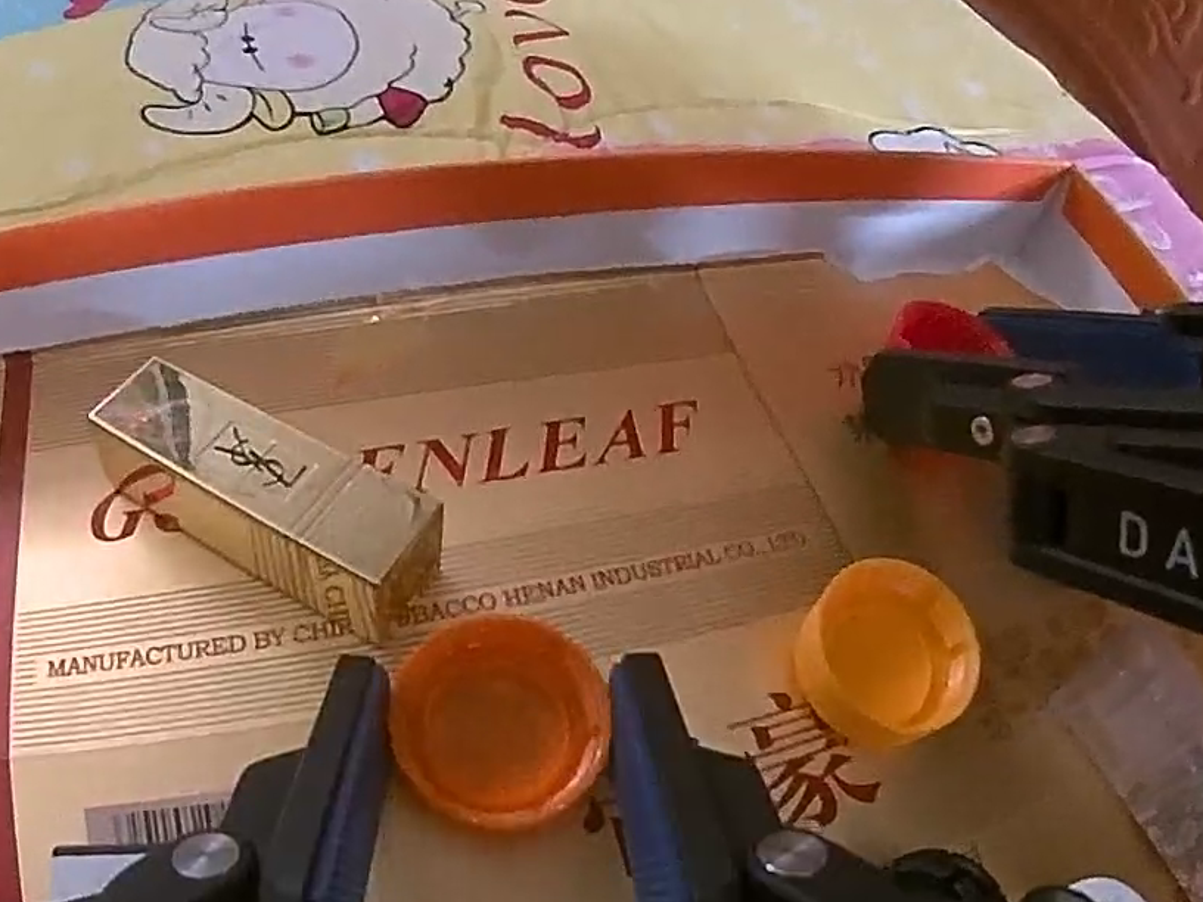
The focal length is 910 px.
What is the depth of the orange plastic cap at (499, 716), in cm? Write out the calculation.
Actual size ≈ 2.9 cm
Opposite edges: (499, 615), (499, 830)
Apparent size = 830 - 615 = 215 px
Depth = focal length * actual size / apparent size = 910 * 2.9 / 215 = 12.3 cm
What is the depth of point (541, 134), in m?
0.233
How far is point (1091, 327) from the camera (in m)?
0.157
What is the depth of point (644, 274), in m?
0.195
